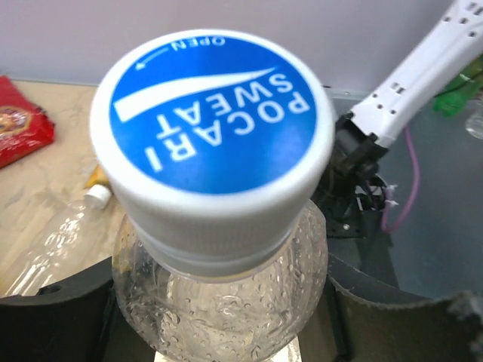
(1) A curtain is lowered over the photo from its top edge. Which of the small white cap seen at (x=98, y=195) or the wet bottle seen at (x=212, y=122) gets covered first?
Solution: the wet bottle
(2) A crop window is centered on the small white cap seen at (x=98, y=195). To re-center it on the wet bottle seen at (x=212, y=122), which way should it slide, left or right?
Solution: right
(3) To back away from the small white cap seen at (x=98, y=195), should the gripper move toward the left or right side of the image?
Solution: right
